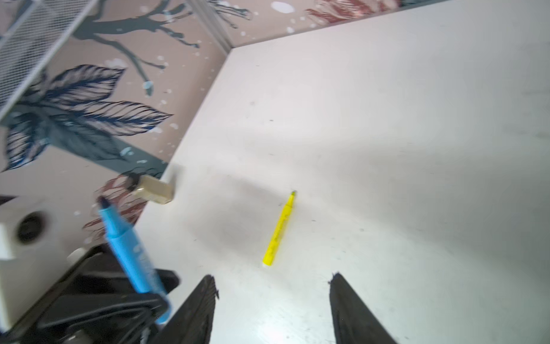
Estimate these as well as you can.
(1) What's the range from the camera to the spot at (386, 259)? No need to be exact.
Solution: 10 in
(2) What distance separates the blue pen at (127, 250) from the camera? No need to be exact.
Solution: 6 in
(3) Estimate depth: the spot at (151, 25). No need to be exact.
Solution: 22 in
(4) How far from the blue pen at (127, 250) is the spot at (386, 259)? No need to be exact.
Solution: 11 in
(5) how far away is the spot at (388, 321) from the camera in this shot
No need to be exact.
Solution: 9 in
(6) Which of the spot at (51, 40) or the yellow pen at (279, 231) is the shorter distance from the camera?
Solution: The yellow pen at (279, 231)
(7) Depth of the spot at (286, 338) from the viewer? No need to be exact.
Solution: 11 in
